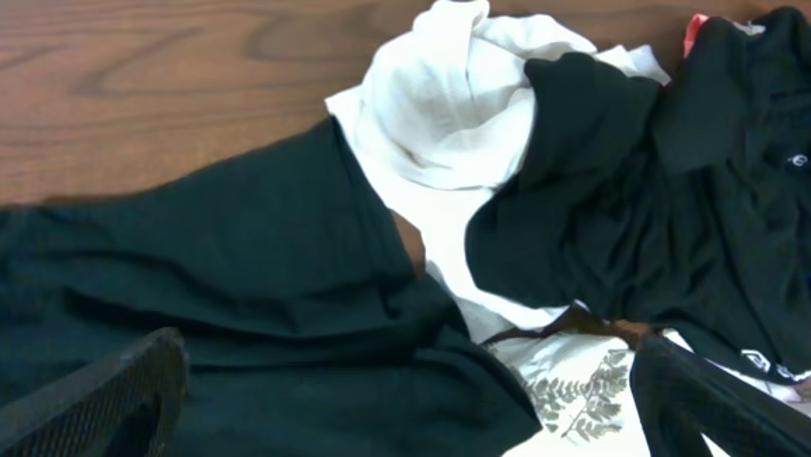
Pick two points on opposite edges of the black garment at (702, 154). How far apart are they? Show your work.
Physical size ≈ 21.4 cm
Endpoints: (649, 323), (741, 33)
Size in pixels = √((741 - 649)² + (323 - 33)²) = 304 px
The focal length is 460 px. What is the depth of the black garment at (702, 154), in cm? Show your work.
Distance from the camera = focal length × physical size / size in pixels = 460 × 21.4 / 304 = 32.4 cm
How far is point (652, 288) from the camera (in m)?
0.30
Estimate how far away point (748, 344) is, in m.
0.30
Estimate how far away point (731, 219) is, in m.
0.30
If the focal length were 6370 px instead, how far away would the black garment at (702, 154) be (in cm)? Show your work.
Distance from the camera = focal length × physical size / size in pixels = 6370 × 21.4 / 304 = 448.4 cm
